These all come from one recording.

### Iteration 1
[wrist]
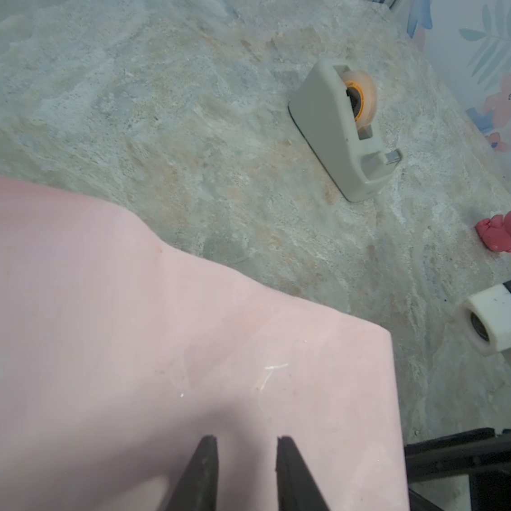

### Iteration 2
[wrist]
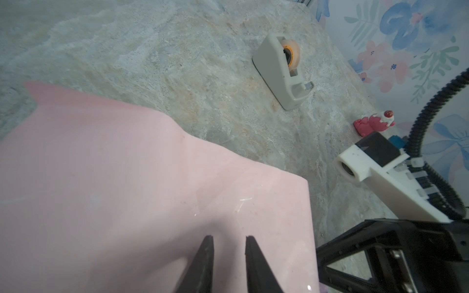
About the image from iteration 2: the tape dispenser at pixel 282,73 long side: 12 centimeters
